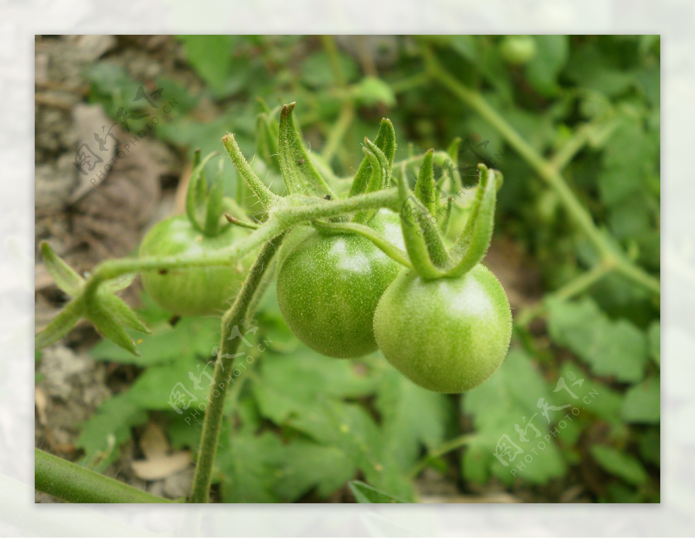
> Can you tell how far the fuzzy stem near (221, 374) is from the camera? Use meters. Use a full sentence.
The fuzzy stem near (221, 374) has a depth from the camera of 0.189 m.
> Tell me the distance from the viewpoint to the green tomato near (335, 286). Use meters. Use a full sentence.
The camera is separated from the green tomato near (335, 286) by 0.169 m.
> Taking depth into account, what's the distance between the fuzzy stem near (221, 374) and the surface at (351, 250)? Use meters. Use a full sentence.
The segment joining the fuzzy stem near (221, 374) and the surface at (351, 250) has a length of 0.042 m.
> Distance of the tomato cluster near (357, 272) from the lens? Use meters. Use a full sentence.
From where the picture was taken, the tomato cluster near (357, 272) is about 0.170 m away.
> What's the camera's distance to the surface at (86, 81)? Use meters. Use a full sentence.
The distance between the lens and the surface at (86, 81) is 0.295 m.
